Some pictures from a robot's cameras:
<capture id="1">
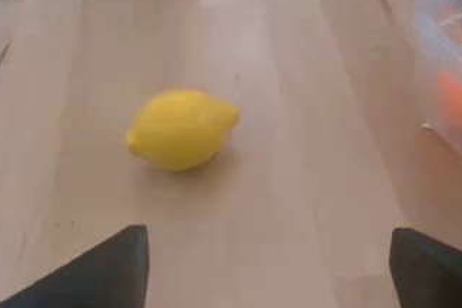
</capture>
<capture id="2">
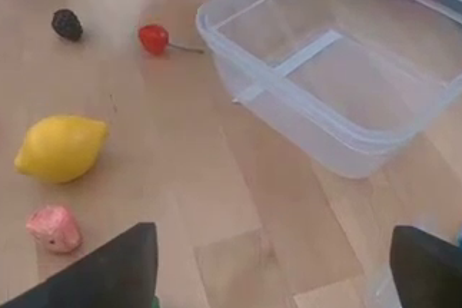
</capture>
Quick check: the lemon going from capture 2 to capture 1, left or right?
right
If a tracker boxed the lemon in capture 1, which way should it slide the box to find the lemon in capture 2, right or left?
left
